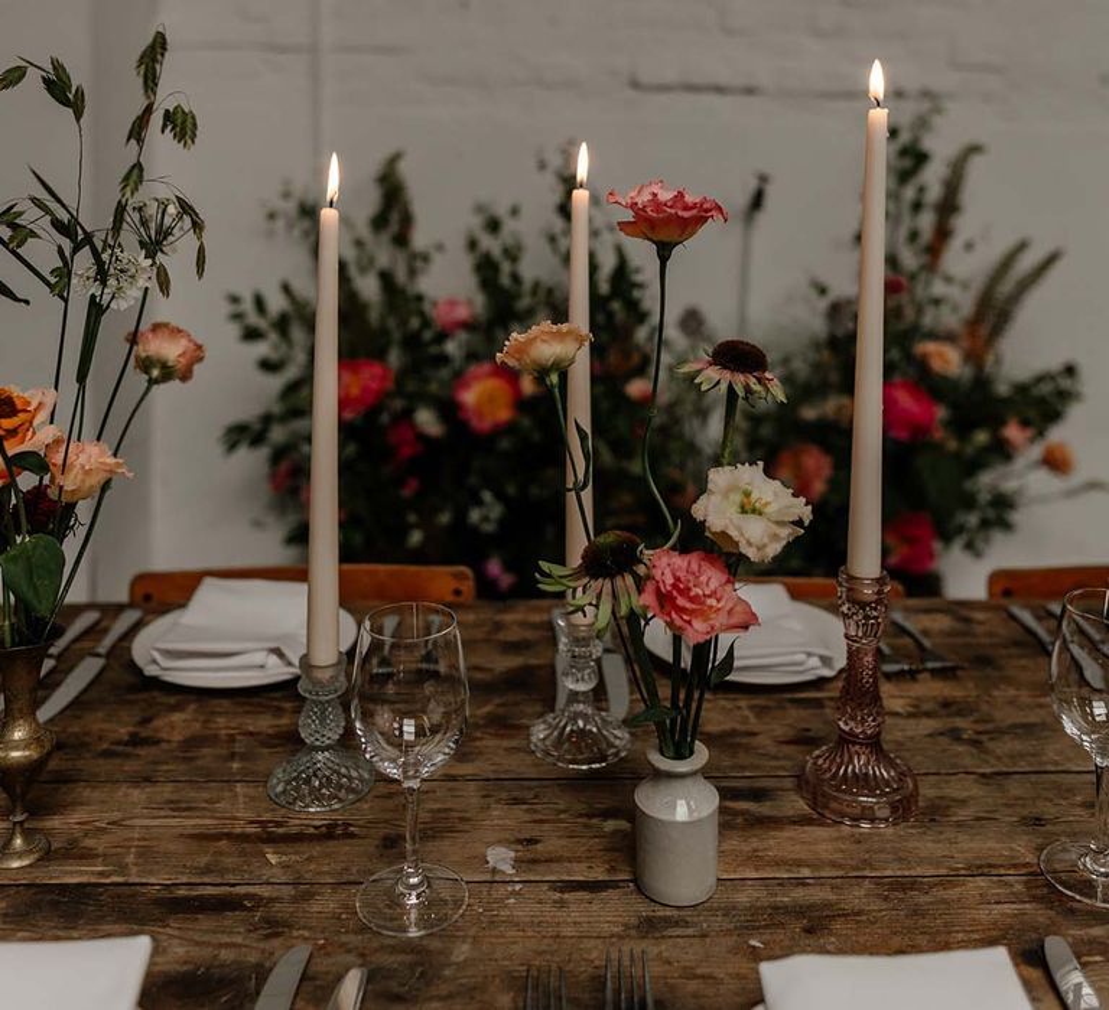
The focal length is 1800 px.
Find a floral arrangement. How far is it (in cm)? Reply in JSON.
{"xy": [722, 505], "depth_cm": 103.2}
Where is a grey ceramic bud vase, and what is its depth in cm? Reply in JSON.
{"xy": [676, 830], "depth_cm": 109.8}
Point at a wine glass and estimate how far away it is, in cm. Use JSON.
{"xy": [409, 751], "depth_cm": 108.0}
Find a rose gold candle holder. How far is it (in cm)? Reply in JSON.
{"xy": [858, 722], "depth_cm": 123.0}
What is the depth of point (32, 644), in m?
1.156
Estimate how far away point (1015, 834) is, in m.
1.193
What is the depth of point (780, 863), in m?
1.155
